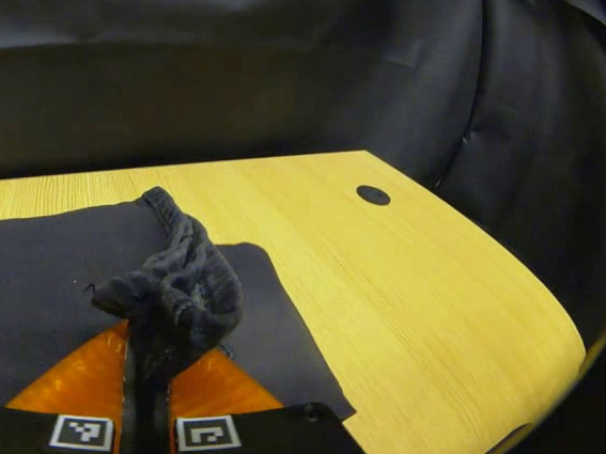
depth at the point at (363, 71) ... 559 millimeters
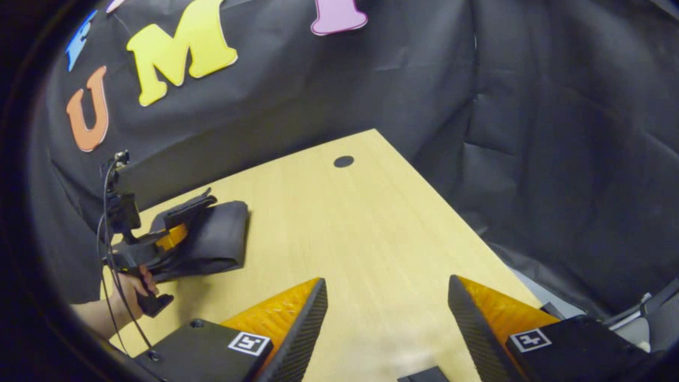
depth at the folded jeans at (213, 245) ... 444 millimeters
